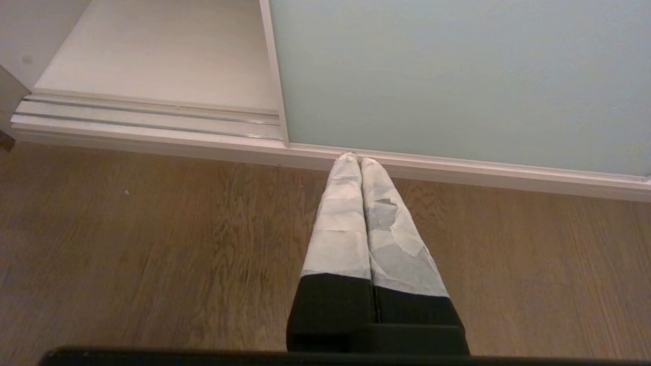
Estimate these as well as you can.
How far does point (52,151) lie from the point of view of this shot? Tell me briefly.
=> Along the camera's viewing axis, point (52,151) is 81.1cm out.
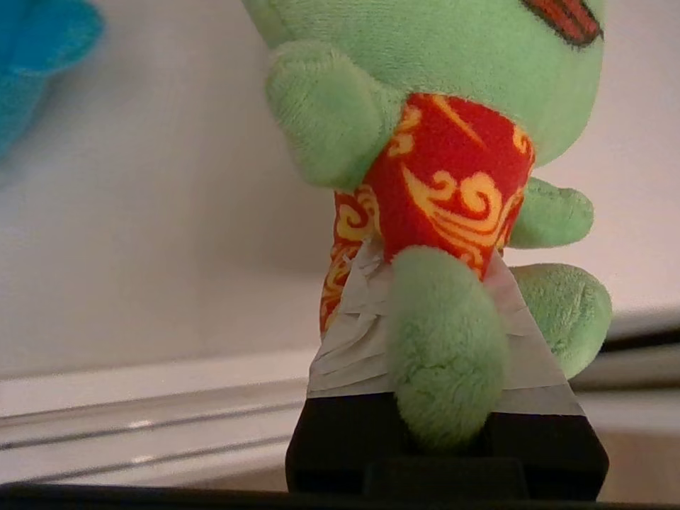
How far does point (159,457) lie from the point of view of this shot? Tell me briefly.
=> Along the camera's viewing axis, point (159,457) is 58.5cm out.
